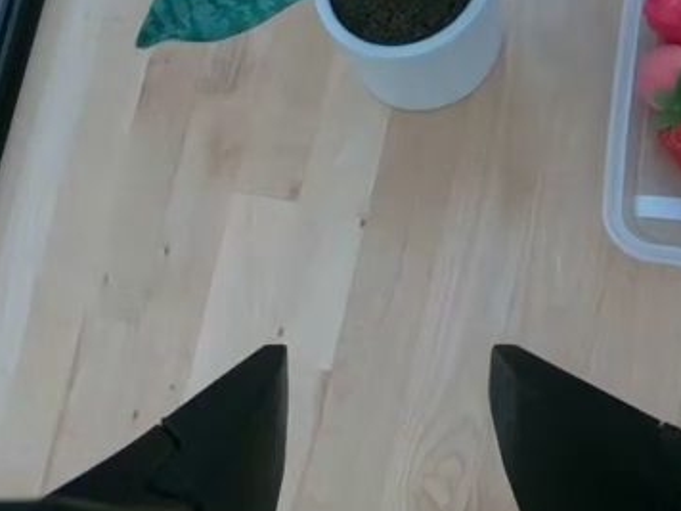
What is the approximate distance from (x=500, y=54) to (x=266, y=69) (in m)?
0.15

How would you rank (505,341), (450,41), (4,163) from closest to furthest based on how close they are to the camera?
(450,41), (505,341), (4,163)

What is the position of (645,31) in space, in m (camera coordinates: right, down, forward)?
(0.159, -0.117, 0.324)

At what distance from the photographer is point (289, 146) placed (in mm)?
406

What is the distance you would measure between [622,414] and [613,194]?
0.842 feet

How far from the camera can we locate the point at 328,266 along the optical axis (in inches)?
15.19

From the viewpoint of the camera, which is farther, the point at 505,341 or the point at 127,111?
the point at 127,111

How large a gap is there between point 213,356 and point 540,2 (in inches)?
11.69

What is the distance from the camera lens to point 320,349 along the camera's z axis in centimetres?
37.9

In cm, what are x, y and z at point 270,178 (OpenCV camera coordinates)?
(-4.6, -5.0, 40.7)

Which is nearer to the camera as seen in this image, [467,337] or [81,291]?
[467,337]

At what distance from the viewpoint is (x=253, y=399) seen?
8.1 centimetres

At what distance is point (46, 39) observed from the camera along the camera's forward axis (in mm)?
483

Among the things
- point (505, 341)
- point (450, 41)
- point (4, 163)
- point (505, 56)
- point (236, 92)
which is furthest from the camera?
point (4, 163)

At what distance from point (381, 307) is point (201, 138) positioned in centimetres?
17.3

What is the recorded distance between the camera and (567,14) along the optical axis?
1.198ft

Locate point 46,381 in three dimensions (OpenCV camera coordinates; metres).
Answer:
(-0.210, 0.090, 0.437)

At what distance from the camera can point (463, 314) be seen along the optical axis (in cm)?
35.7

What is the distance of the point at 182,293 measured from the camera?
0.41m

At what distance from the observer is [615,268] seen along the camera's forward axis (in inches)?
13.22

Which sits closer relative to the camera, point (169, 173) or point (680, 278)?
point (680, 278)

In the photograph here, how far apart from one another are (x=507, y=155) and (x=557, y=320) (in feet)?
0.32

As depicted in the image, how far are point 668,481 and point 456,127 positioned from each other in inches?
13.04
